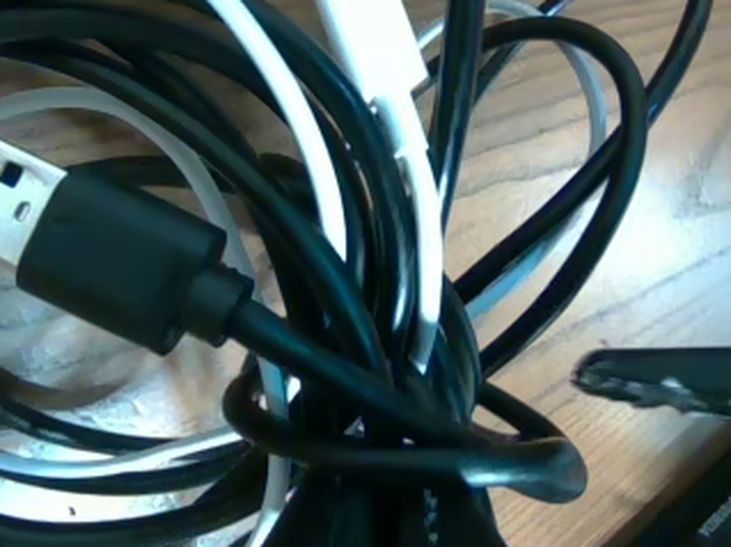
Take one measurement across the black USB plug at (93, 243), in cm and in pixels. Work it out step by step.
Real size ≈ 1.4 cm
Endpoints: (62, 308), (122, 187)
Apparent size = √((122 - 62)² + (308 - 187)²) = 135 px
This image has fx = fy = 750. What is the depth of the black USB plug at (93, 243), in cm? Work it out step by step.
Depth = focal length × real size / apparent size = 750 × 1.4 / 135 = 7.8 cm
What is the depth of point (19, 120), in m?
0.131
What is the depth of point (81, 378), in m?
0.154
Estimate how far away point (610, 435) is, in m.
0.321
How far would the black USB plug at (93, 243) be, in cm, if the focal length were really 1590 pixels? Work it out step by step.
Depth = focal length × real size / apparent size = 1590 × 1.4 / 135 = 16.5 cm
